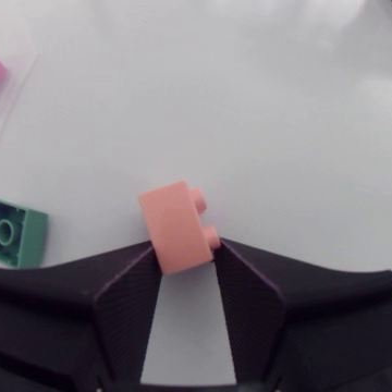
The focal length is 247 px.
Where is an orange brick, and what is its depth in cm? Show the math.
Pixel: (175, 222)
Endpoints: (165, 186), (195, 267)
Apparent span = sqrt((195 - 165)**2 + (267 - 186)**2) = 86 px
Actual span ~ 3.2 cm
Depth = focal length * actual span / apparent span = 247 * 3.2 / 86 = 9.2 cm
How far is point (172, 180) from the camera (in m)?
0.124
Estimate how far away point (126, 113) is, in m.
0.134
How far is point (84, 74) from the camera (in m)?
0.143
